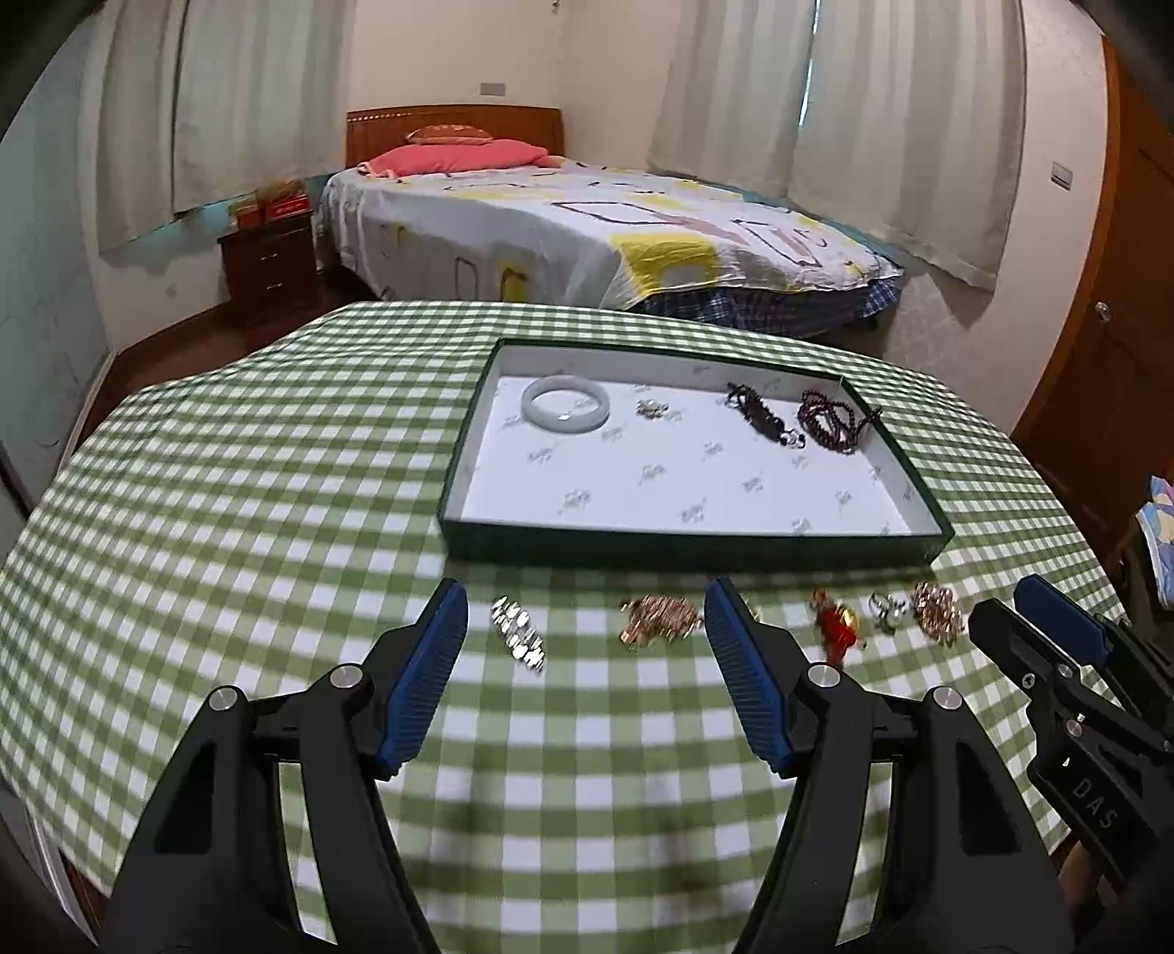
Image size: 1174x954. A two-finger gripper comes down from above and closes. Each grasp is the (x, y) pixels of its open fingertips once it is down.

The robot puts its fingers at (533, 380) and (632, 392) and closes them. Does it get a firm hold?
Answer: No

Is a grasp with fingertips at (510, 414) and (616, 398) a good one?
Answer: Yes

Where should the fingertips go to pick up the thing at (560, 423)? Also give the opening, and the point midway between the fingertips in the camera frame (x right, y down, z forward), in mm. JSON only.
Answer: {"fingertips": [[509, 401], [621, 409]], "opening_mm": 90, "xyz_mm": [-18, -54, 359]}

